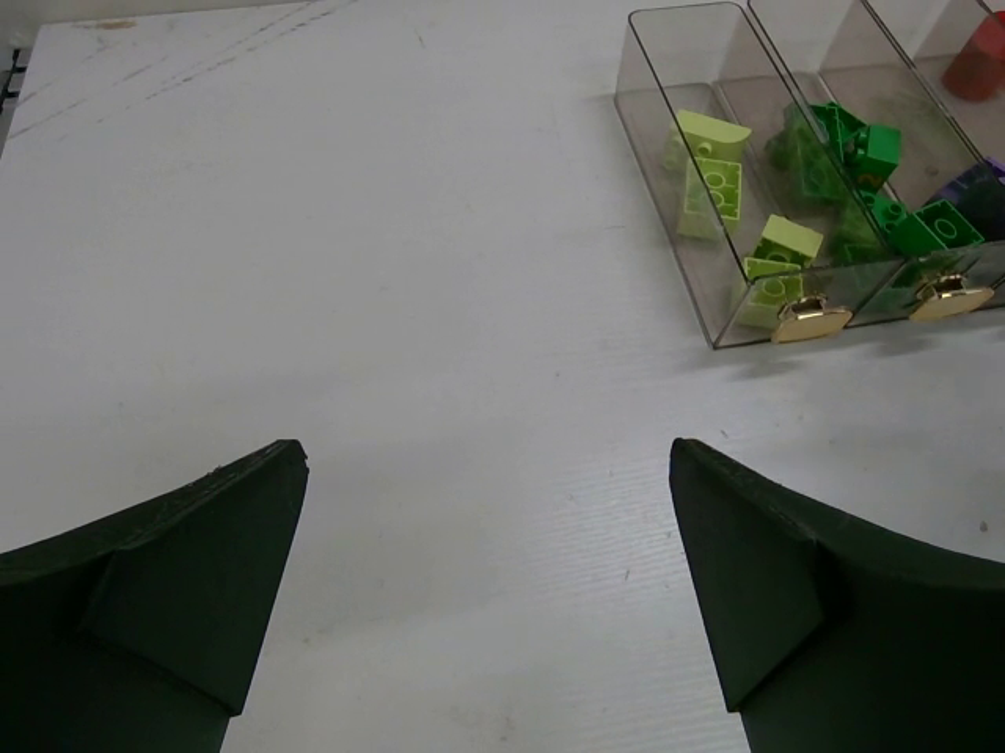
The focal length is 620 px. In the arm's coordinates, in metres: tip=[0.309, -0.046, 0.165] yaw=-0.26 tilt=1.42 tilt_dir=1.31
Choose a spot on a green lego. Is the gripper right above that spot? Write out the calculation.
Green lego: at (787, 242)
Going straight down, the gripper lands at: (492, 590)
Offset right in the picture: about 0.166 m
Offset up in the picture: about 0.179 m
Picture right, in the arm's axes = (cos(yaw), sin(yaw)) = (cos(-0.26), sin(-0.26)) = (0.966, -0.257)
Picture up, in the arm's axes = (-sin(yaw), cos(yaw)) = (0.257, 0.966)
Move = offset right * picture right + offset up * picture up = 0.166 * (0.966, -0.257) + 0.179 * (0.257, 0.966) = (0.206, 0.130) m
Goal = tip + move = (0.309, -0.046) + (0.206, 0.130) = (0.515, 0.084) m
Length of the move = sqrt(0.206^2 + 0.130^2) = 0.244 m
Lined up (within 0.02 m)? 0.244 >= 0.02, so no
